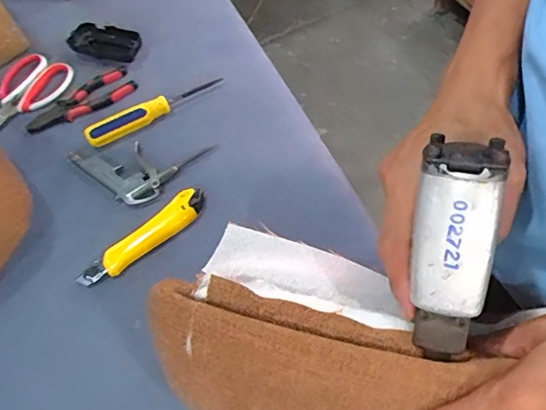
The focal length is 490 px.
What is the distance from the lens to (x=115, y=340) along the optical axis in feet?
1.71

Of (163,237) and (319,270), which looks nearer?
(319,270)

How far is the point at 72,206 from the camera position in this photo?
607mm

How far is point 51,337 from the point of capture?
52.2cm

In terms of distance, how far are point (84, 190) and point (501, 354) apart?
20.30 inches

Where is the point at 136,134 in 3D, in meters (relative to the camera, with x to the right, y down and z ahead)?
(-0.183, -0.095, 0.660)

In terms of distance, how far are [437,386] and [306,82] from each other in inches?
59.11

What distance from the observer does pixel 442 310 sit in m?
0.26

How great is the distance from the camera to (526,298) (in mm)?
318

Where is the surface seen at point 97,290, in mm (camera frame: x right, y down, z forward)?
(-196, 96, 553)

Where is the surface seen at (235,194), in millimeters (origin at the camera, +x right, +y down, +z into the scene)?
(-46, -13, 603)

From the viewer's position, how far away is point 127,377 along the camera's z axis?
1.639 feet

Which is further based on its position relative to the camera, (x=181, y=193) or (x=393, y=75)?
(x=393, y=75)

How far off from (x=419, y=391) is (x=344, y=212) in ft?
1.07

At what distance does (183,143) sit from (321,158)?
180mm

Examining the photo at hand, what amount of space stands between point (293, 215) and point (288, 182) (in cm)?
4.4

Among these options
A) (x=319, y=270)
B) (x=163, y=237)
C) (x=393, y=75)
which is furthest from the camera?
(x=393, y=75)

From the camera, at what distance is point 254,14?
5.915ft

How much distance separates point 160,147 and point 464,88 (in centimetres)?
42.9

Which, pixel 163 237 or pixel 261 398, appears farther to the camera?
pixel 163 237

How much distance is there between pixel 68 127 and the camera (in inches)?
27.09

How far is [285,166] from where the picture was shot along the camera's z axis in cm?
62.4

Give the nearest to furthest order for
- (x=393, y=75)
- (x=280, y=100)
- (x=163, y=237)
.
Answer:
(x=163, y=237) < (x=280, y=100) < (x=393, y=75)
